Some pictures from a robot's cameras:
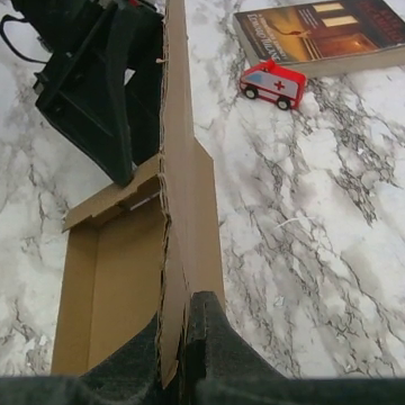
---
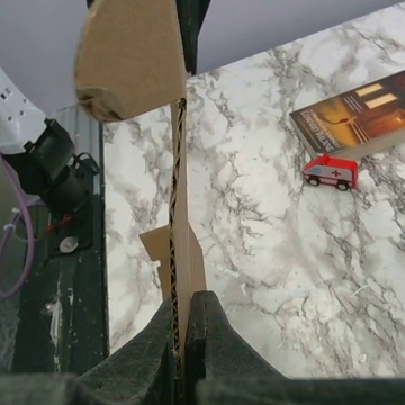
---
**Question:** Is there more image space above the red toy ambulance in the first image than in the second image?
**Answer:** no

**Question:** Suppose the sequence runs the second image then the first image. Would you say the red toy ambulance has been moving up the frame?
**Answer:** yes

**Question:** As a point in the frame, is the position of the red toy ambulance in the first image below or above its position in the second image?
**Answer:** above

